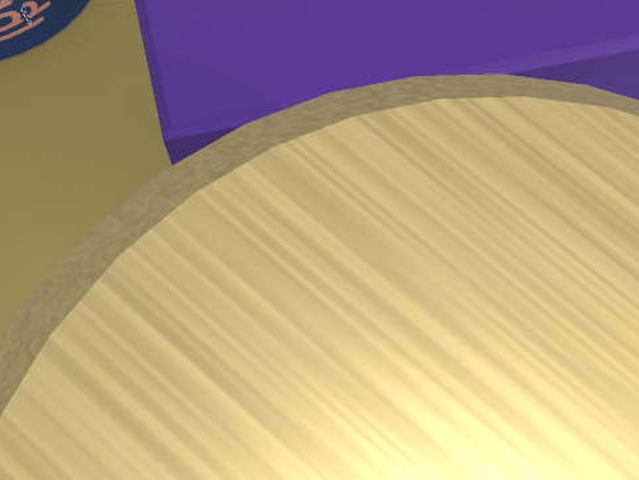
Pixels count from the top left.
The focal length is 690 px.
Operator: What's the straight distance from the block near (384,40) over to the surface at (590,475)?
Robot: 7.2 cm
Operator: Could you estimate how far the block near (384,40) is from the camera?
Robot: 9.7 cm
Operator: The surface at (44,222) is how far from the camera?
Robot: 15.4 cm
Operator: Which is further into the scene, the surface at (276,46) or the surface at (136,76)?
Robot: the surface at (136,76)
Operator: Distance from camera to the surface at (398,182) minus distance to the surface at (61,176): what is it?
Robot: -11.4 cm
